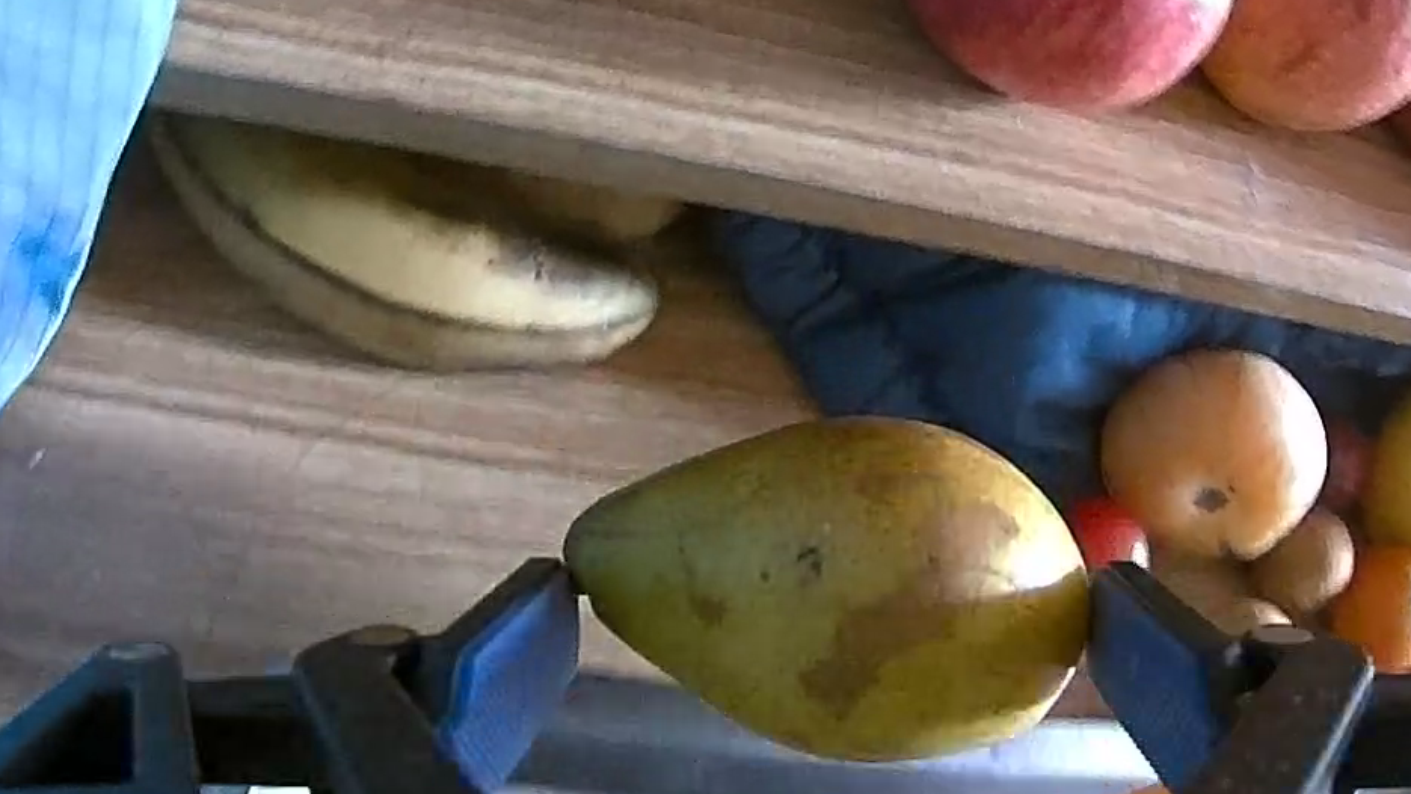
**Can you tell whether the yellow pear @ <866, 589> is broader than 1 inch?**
Yep

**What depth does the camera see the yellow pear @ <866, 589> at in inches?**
5.1 inches

